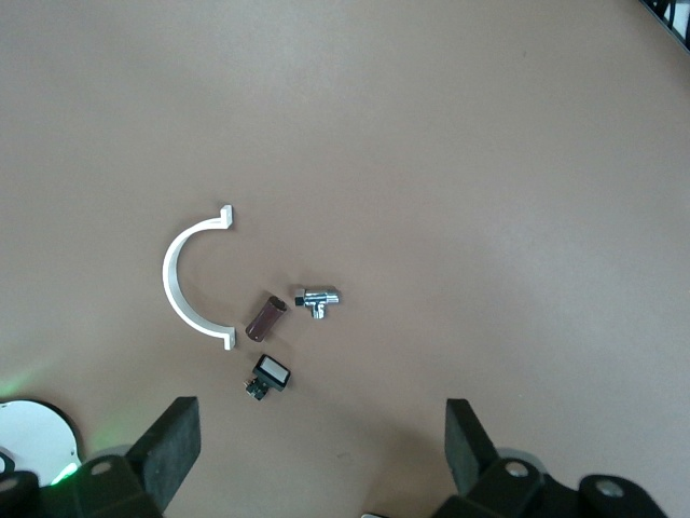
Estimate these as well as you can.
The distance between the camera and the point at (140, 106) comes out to 20.7 in.
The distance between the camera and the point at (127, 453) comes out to 4.5 in.
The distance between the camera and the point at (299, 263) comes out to 22.4 in.
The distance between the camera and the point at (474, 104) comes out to 19.8 in.
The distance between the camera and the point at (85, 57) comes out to 20.2 in.
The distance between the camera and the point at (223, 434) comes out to 25.5 in.
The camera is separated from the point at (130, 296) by 23.4 in.
